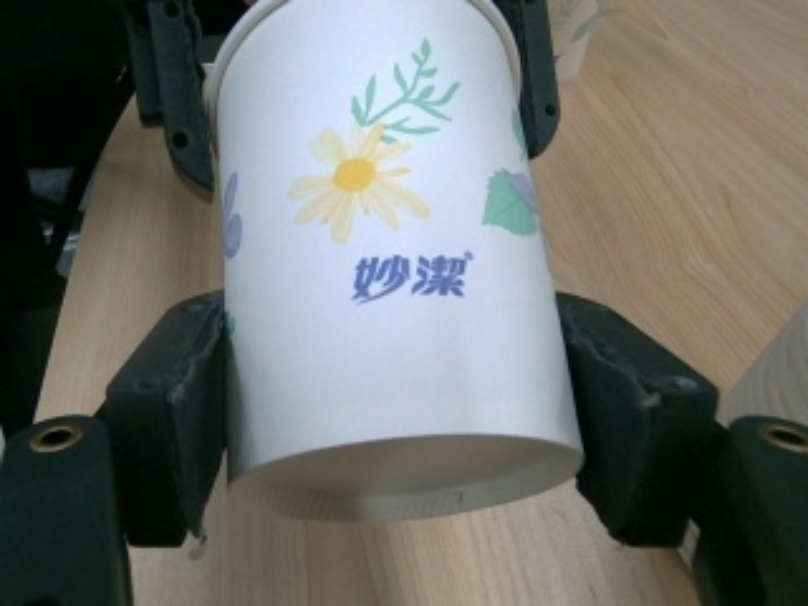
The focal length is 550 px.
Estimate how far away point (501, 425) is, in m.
0.069
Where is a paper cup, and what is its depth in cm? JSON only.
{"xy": [402, 410], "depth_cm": 6.8}
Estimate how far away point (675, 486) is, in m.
0.071
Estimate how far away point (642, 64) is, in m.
0.362
